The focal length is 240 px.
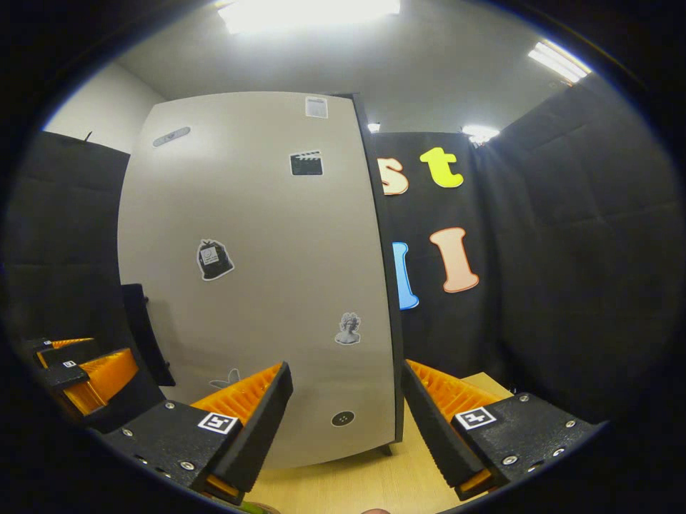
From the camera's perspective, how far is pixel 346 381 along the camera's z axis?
0.267 m

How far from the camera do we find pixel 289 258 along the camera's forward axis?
258 mm

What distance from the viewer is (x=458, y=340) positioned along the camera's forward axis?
77.6 cm

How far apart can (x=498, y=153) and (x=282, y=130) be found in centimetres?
108.4

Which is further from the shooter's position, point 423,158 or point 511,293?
point 423,158

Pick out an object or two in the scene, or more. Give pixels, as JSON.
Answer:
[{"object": "table", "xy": [370, 485]}, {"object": "door", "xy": [256, 285]}]

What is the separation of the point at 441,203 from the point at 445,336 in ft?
2.147

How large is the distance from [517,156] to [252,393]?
1.203m

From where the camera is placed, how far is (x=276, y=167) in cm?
25.8

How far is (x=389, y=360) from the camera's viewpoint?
0.958 ft

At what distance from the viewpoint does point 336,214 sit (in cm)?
28.4

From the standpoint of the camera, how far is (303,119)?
0.915ft

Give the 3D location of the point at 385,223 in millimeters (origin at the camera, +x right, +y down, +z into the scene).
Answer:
(57, -52, 303)

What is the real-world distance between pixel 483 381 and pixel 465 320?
300mm

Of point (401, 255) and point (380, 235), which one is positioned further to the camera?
point (401, 255)

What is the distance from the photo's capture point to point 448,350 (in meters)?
0.763

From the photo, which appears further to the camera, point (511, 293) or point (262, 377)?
point (511, 293)

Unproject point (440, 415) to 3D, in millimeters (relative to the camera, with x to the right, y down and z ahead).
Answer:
(45, 81, 73)
